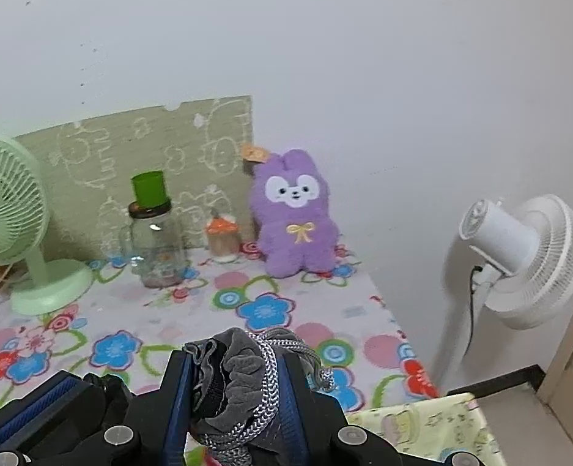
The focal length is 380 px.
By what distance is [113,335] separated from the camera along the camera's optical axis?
0.481 metres

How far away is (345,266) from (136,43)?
1.736 feet

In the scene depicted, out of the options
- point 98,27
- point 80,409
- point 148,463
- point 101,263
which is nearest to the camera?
point 148,463

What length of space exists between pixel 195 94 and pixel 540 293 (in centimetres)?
71.1

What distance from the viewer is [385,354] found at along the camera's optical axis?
0.443 m

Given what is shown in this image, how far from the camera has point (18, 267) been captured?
669 millimetres

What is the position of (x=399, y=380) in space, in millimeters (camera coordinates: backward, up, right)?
(-402, -167, 136)

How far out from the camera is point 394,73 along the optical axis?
0.656 metres

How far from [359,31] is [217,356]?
66.6 centimetres

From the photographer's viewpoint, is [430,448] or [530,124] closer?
[430,448]

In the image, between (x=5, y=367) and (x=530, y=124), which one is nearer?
(x=5, y=367)

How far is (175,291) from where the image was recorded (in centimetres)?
58.2

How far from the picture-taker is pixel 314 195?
62.7cm

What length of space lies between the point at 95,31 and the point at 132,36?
0.070 m

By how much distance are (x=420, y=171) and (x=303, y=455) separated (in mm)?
750

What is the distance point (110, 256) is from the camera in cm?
70.4

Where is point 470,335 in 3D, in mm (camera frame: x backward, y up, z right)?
(-745, -214, 416)

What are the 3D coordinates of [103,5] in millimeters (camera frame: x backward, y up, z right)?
(-514, 408, -299)

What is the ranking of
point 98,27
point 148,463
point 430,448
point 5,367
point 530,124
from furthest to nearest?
point 530,124 > point 98,27 > point 5,367 > point 430,448 > point 148,463

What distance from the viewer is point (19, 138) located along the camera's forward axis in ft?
1.868

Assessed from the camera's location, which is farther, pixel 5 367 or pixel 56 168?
pixel 56 168

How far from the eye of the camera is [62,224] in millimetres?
657

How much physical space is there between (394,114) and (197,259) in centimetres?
46.9
